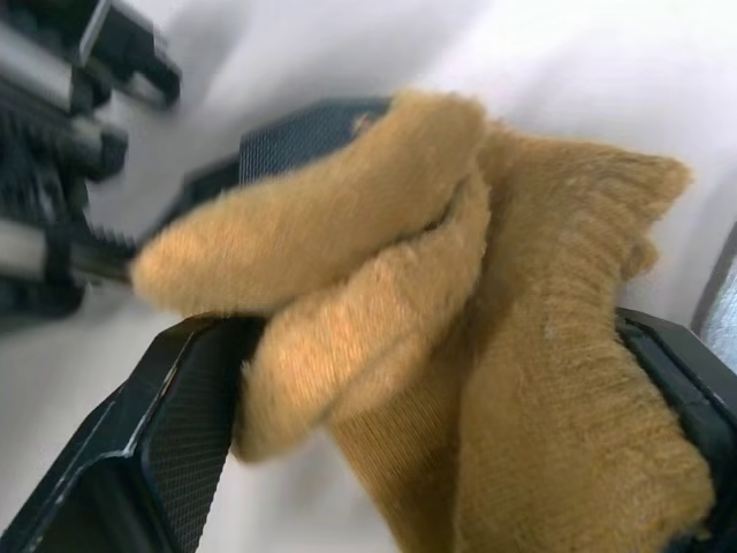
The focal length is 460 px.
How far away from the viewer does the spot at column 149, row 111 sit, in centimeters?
17.1
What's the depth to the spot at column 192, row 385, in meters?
0.067
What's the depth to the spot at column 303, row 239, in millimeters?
66
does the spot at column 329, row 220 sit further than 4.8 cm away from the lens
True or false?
True
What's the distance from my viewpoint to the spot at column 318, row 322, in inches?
2.7
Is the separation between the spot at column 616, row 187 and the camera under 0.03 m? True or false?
False
